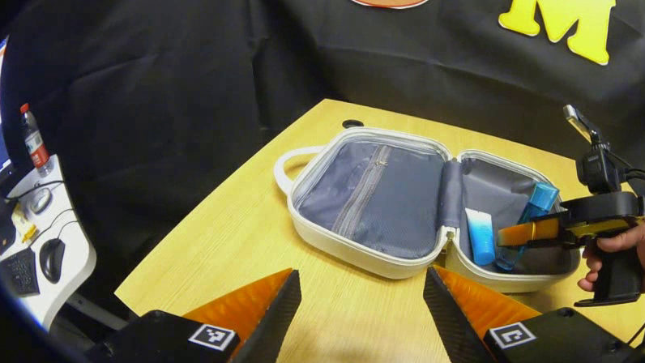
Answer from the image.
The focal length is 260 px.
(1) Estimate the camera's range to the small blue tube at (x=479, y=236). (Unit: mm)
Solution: 300 millimeters
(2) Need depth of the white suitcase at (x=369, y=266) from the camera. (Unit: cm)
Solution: 28 centimeters
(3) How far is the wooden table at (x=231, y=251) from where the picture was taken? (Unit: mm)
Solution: 312 millimeters
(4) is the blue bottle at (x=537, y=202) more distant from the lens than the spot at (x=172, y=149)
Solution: no
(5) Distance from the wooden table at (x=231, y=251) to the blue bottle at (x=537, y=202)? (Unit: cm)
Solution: 39 centimeters
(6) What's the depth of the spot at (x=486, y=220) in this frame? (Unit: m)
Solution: 0.33 meters
